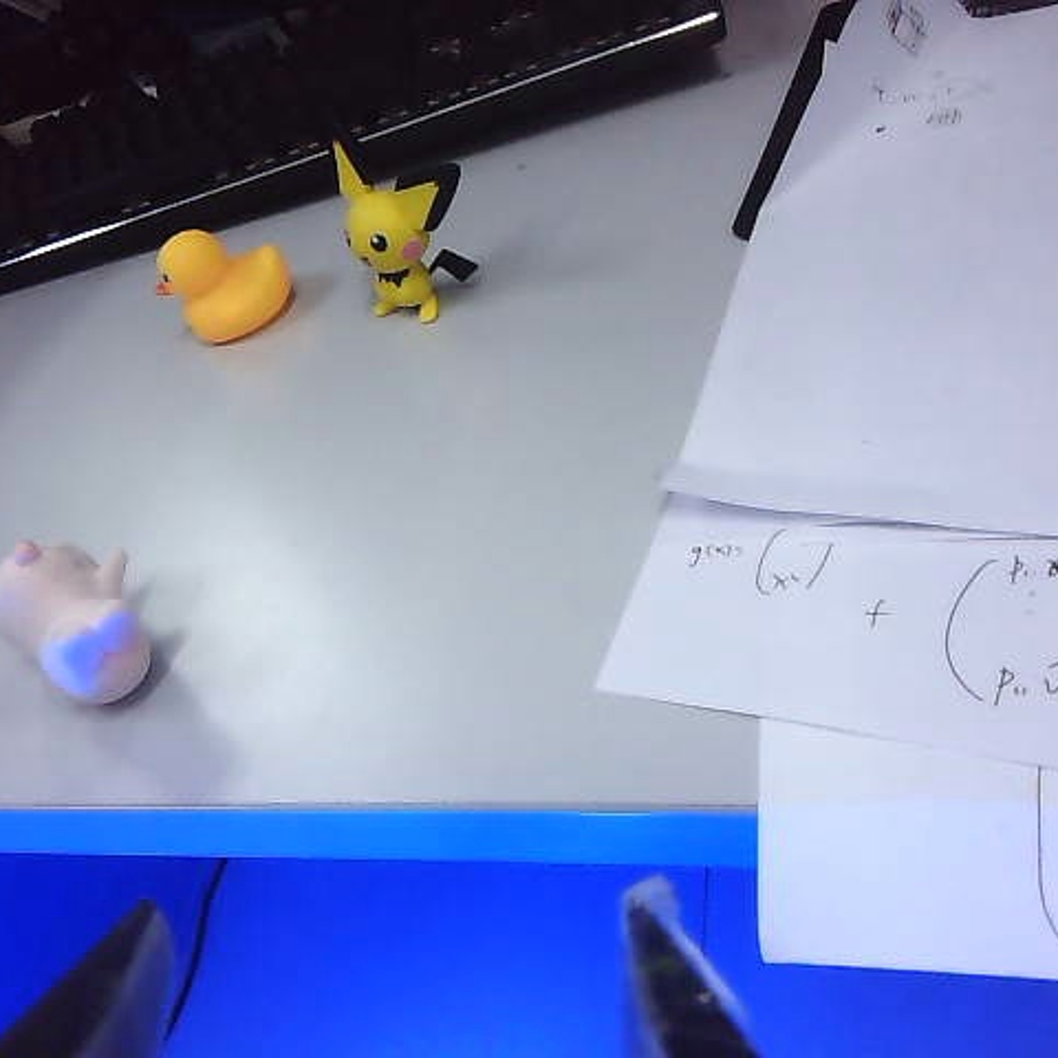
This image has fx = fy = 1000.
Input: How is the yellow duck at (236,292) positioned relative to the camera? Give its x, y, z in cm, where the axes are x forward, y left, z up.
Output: [41.8, 10.4, 9.7]
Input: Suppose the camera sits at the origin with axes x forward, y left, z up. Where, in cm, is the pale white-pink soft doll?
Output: [27.6, 11.7, -2.2]
